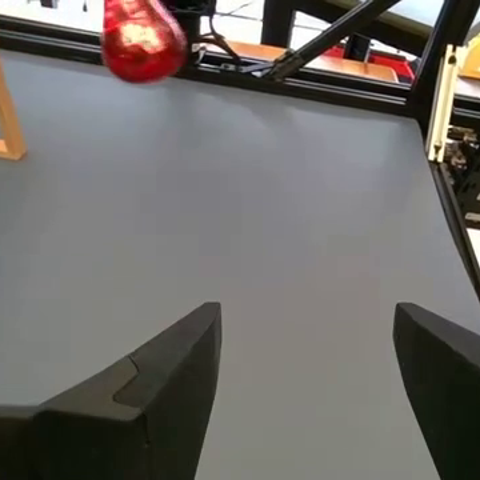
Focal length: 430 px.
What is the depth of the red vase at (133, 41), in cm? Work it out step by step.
Actual span: about 6.7 cm
Endpoints: (102, 41), (186, 41)
Span in the image = 186 - 102 = 84 px
Depth = focal length * actual span / span in the image = 430 * 6.7 / 84 = 34.3 cm
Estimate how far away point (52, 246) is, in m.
0.379
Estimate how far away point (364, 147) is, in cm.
56.4
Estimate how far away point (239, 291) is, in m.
0.374
